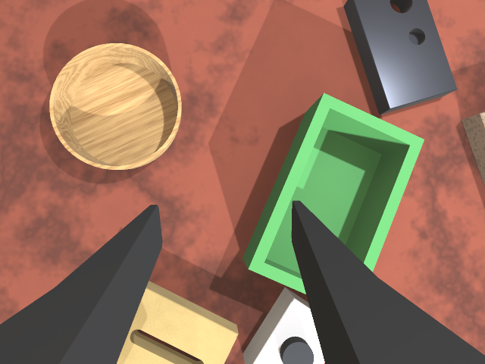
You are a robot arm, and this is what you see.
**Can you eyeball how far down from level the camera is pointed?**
84 degrees

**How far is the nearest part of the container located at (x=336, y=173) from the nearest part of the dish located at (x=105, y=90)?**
3 in

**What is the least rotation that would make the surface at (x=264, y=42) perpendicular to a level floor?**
90 degrees

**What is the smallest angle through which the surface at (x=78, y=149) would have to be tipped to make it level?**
81 degrees

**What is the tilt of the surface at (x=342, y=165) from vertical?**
90 degrees

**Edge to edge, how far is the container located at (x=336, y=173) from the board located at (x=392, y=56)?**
1 in

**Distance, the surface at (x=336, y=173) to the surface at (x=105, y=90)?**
8 in

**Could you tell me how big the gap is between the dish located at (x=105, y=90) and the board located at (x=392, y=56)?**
6 in

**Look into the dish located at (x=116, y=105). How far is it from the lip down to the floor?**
1 in

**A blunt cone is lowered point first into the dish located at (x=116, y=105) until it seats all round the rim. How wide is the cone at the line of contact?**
4 in

